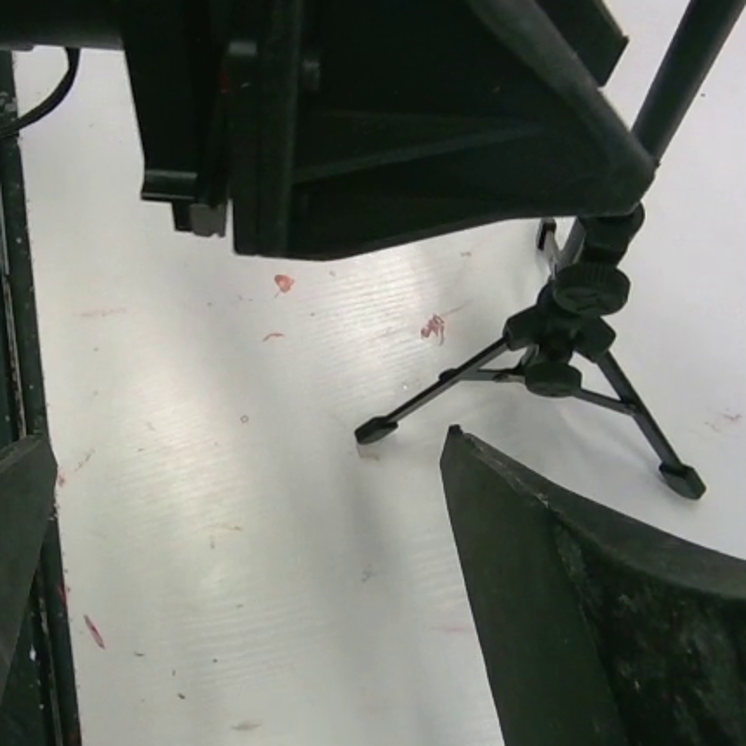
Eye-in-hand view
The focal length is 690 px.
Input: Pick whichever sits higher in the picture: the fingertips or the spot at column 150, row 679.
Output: The fingertips
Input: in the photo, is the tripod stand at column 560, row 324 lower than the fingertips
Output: No
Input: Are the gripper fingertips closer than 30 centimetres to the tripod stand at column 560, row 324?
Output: Yes
